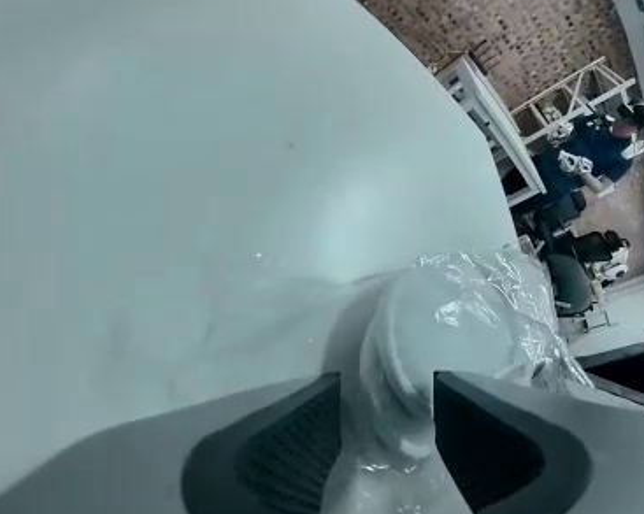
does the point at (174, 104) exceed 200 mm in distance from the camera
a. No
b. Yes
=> a. No
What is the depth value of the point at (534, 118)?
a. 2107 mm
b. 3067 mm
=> a. 2107 mm
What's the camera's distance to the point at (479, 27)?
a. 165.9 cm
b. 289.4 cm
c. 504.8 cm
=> a. 165.9 cm
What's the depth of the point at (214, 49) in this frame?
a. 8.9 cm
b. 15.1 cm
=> b. 15.1 cm
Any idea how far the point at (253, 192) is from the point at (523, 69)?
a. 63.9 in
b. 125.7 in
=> b. 125.7 in
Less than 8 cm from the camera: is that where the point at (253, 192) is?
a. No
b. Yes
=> a. No
